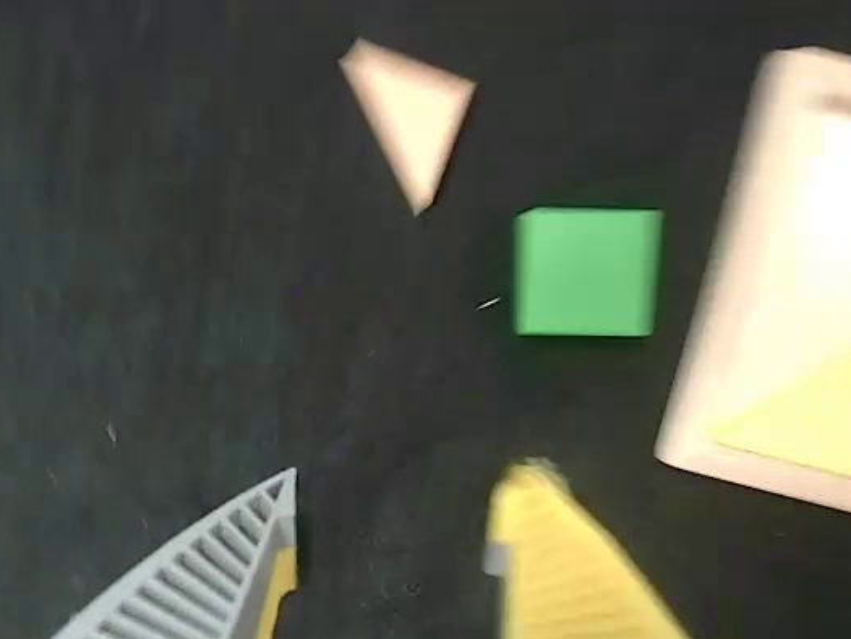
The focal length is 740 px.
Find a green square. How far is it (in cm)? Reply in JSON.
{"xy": [587, 260], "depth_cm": 21.2}
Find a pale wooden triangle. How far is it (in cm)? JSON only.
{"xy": [414, 104], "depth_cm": 21.1}
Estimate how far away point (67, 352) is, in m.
0.23
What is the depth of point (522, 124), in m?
0.21
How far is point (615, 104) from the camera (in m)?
0.21
